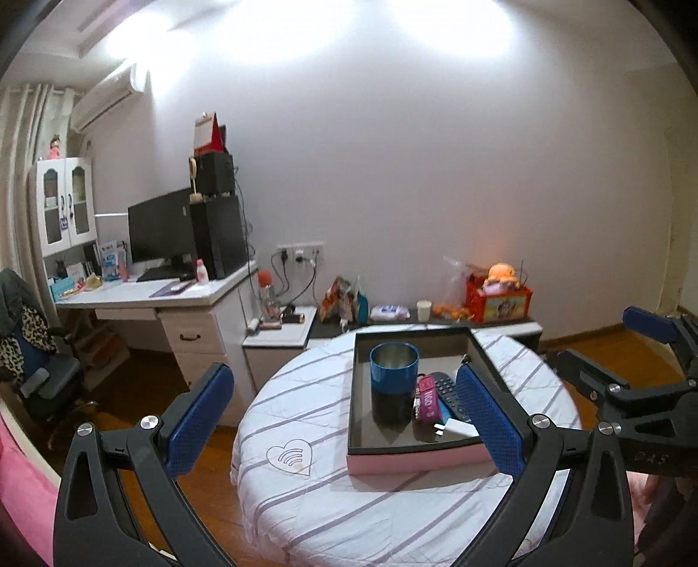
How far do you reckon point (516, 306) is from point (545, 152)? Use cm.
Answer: ~91 cm
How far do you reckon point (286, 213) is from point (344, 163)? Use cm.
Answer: ~38 cm
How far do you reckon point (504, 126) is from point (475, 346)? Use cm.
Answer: ~129 cm
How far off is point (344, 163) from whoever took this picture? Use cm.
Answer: It's about 120 cm away.
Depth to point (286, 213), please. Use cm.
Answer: Estimated at 130 cm.
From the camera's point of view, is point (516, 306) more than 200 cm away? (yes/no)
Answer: no
